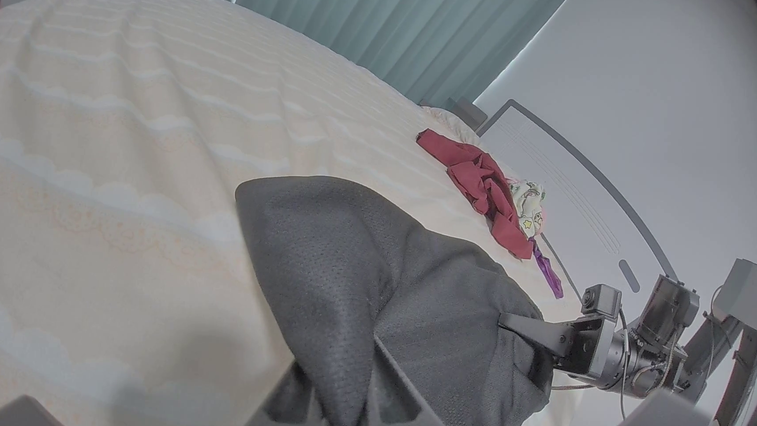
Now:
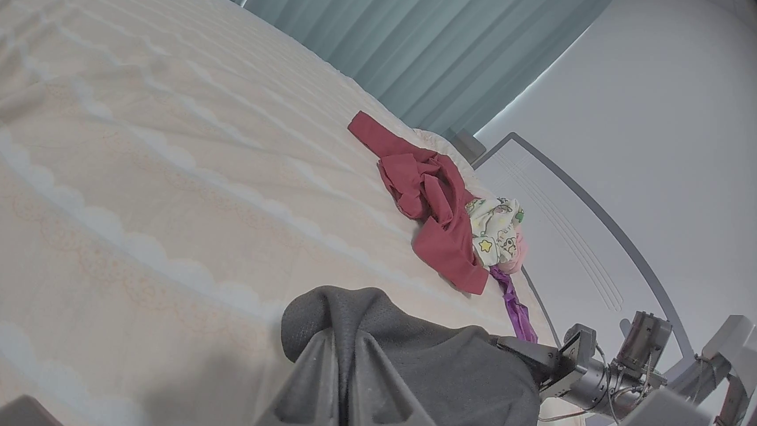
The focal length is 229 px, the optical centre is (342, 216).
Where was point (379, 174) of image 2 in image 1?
[452, 181]
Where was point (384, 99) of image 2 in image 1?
[392, 80]
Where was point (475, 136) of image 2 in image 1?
[475, 103]
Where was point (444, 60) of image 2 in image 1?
[440, 35]
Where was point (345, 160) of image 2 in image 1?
[441, 181]
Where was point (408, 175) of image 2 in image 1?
[474, 181]
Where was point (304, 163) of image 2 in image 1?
[439, 199]
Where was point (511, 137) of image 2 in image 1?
[510, 104]
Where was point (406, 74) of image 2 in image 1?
[406, 53]
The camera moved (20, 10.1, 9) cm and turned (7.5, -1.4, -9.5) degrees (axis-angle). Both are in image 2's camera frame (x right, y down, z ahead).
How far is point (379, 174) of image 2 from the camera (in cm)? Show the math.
Same point in image 1: (452, 181)
Lens distortion: too large to triangulate
Estimated depth ≈ 38.8 cm
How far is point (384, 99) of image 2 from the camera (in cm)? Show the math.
Same point in image 1: (392, 80)
Lens distortion: too large to triangulate
Estimated depth ≈ 140.9 cm
